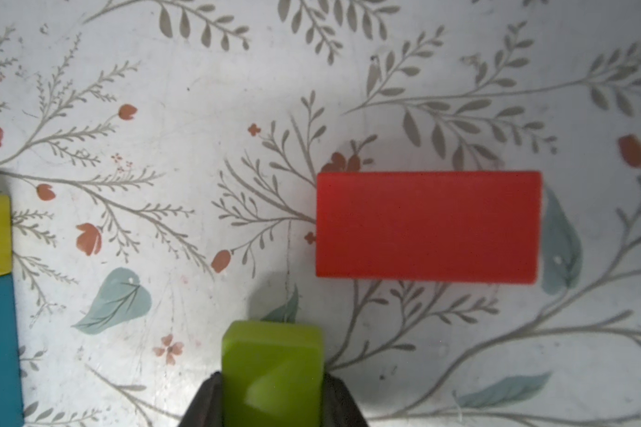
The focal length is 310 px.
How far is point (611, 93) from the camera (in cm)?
9.3
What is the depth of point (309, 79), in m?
0.105
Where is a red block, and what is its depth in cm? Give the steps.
Pixel: (427, 226)
Endpoints: (316, 221), (541, 228)
Span in pixels = √((541 − 316)² + (228 − 221)²) = 225 px
Physical span ≈ 6.0 cm
Depth = focal length × physical span / span in pixels = 310 × 6.0 / 225 = 8.3 cm
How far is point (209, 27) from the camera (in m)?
0.109
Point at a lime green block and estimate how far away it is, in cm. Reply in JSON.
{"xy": [270, 379], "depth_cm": 8.9}
